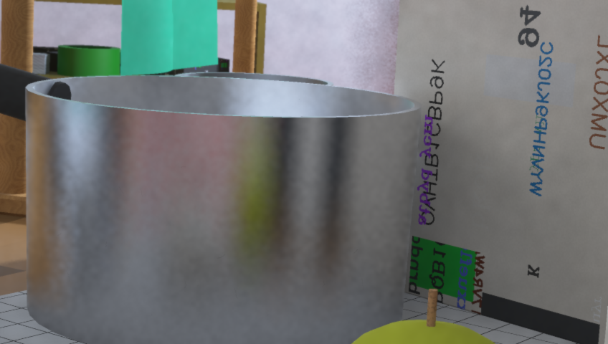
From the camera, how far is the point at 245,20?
114.5 cm

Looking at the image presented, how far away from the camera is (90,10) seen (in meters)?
3.30

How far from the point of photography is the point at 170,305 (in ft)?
1.69

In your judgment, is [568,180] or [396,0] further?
[396,0]

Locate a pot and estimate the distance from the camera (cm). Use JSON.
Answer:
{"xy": [214, 207], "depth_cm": 50.6}

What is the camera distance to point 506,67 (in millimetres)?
587

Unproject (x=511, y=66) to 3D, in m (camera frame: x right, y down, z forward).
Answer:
(0.090, -0.046, 0.585)

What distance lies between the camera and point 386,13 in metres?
3.42

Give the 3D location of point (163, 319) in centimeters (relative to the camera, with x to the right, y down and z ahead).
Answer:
(-5.4, 5.7, 51.5)

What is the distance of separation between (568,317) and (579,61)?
0.11m

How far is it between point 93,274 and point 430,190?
0.18m

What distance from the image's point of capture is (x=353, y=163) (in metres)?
0.52

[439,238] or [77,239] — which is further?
[439,238]

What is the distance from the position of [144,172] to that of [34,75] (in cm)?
12.8

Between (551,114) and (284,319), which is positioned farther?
(551,114)

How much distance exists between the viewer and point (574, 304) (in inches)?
22.36

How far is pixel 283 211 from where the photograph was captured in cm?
51.1

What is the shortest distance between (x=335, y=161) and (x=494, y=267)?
119 mm
